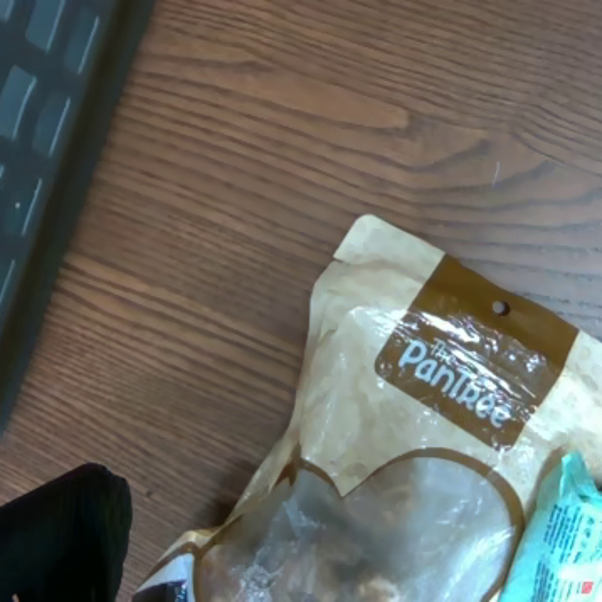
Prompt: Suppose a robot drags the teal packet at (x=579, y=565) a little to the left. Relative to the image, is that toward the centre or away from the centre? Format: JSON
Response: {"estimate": "toward the centre"}

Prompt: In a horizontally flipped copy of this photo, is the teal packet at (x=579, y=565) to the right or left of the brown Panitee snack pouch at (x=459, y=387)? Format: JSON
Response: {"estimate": "left"}

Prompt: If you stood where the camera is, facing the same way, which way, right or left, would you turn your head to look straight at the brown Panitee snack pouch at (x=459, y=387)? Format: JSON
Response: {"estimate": "right"}

